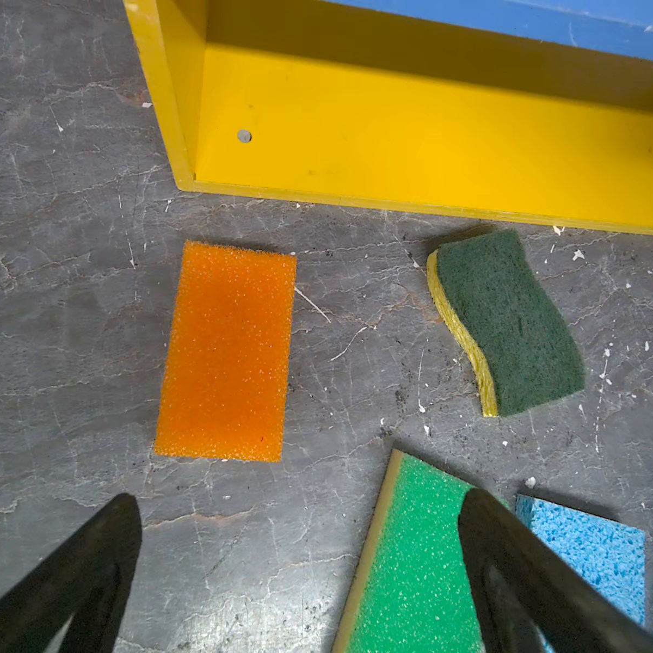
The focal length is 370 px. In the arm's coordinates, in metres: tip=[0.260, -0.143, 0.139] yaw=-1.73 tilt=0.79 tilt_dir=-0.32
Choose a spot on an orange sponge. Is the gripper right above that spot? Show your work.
Orange sponge: pixel (221, 418)
Where the gripper would land: (266, 473)
Gap right in the image ≈ -0.027 m
Gap up in the image ≈ 0.028 m
Image right, in the arm's axes = (cos(yaw), sin(yaw)) = (cos(-1.73), sin(-1.73)) = (-0.159, -0.987)
Image up, in the arm's axes = (-sin(yaw), cos(yaw)) = (0.987, -0.159)
Move = gap right × image right + gap up × image up = -0.027 × (-0.159, -0.987) + 0.028 × (0.987, -0.159) = (0.032, 0.022) m
Goal = tip + move = (0.260, -0.143) + (0.032, 0.022) = (0.292, -0.121) m
Length of the move = √(0.032² + 0.022²) = 0.039 m
Lined up (within 0.02 m)? 0.039 ≥ 0.02, so no
